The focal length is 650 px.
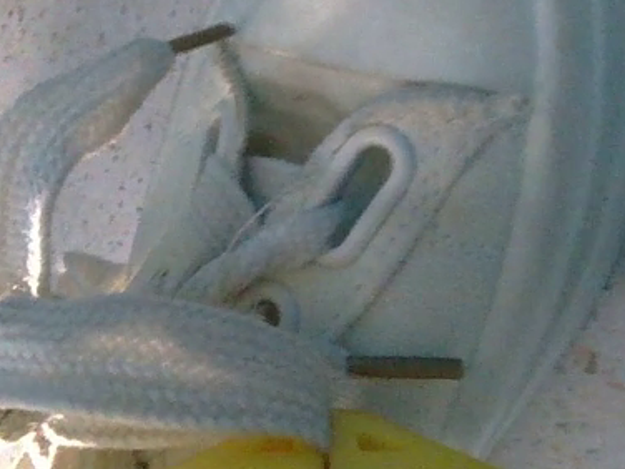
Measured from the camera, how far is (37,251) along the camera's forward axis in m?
0.10

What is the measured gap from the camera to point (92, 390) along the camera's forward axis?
3.22 inches

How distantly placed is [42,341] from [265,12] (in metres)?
0.07

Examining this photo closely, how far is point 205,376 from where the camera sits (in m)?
0.08

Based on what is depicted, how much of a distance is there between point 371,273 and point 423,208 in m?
0.01

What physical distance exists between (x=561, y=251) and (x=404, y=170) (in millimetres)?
28

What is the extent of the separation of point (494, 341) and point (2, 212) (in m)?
0.08

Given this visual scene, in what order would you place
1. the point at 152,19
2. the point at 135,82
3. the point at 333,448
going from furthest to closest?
the point at 152,19, the point at 135,82, the point at 333,448

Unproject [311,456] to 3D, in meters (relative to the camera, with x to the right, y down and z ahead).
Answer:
(0.000, 0.026, 0.077)

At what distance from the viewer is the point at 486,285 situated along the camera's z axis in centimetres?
9.9

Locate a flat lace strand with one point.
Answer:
(150, 363)

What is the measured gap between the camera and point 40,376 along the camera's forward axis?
8.3cm

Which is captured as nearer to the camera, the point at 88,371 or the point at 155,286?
the point at 88,371

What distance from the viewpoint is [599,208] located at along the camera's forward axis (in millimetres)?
104

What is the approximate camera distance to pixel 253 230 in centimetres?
10.8

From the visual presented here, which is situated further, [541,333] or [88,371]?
[541,333]

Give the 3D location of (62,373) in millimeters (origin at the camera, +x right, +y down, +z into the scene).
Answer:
(-31, 17, 83)

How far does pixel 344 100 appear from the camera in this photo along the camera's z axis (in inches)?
4.17
